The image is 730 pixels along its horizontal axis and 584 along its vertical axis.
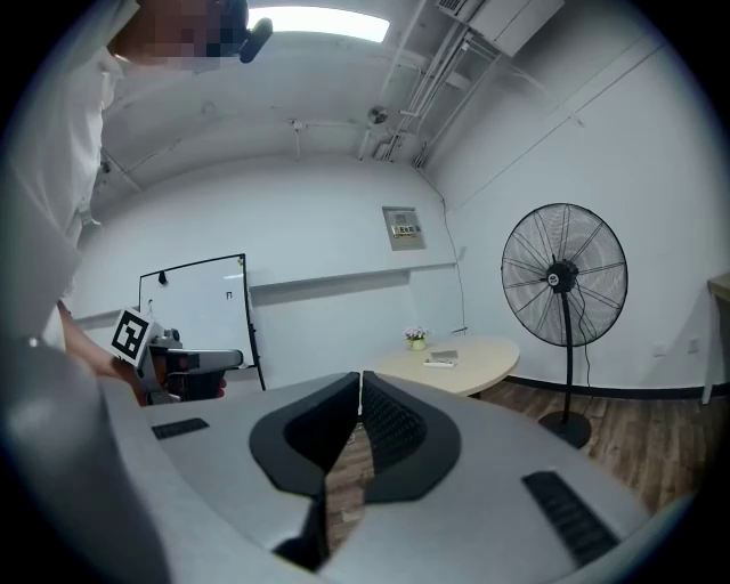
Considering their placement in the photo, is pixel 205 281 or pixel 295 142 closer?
pixel 205 281

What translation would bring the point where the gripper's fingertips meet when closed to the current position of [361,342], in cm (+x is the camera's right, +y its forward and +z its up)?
(-2.6, 158.3, -48.2)

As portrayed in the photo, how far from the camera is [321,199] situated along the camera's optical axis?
1736 millimetres

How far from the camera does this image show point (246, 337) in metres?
1.18

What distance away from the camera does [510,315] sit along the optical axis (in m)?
1.50

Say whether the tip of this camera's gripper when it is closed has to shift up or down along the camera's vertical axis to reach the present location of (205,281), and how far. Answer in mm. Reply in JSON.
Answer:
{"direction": "up", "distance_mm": 127}

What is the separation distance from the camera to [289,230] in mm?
1580

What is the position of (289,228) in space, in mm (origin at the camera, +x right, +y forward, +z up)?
(-748, 1583, 609)

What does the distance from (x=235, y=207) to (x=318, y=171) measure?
1.04 metres

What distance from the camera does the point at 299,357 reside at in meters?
1.50

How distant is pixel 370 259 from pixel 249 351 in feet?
4.51

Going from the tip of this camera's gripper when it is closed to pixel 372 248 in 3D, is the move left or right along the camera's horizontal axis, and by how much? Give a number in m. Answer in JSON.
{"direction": "right", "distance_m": 0.092}

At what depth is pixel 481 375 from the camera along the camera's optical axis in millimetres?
562

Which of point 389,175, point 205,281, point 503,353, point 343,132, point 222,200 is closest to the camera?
point 503,353

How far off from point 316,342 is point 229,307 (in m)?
0.83

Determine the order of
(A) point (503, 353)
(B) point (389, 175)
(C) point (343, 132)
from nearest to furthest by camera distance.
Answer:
(A) point (503, 353)
(C) point (343, 132)
(B) point (389, 175)

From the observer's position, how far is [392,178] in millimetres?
2063

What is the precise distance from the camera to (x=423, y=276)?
1926mm

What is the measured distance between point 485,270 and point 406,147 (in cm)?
193.6

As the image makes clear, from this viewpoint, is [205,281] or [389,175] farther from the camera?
[389,175]

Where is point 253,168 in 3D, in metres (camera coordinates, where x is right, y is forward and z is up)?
(-1.334, 1.612, 1.470)

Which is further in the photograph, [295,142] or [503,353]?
[295,142]

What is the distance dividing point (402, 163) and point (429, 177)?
0.46 meters

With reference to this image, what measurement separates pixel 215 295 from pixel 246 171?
5.028 ft

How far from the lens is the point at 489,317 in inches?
68.79

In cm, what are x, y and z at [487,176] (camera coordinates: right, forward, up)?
(133.5, 142.6, 123.1)

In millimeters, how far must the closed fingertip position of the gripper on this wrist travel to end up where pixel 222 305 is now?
1568
